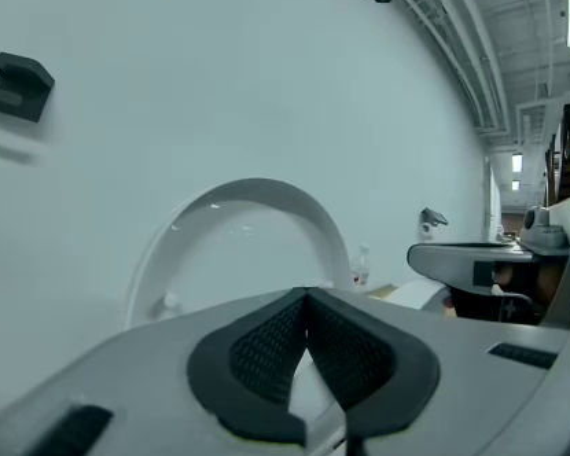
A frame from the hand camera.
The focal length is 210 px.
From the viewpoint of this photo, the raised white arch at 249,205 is twenty-nine centimetres away.
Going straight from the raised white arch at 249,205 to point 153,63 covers forty-one centimetres.
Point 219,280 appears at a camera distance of twenty-seven centimetres.
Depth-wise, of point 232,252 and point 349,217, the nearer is point 232,252.
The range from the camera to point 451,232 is one hundred forty-six centimetres.
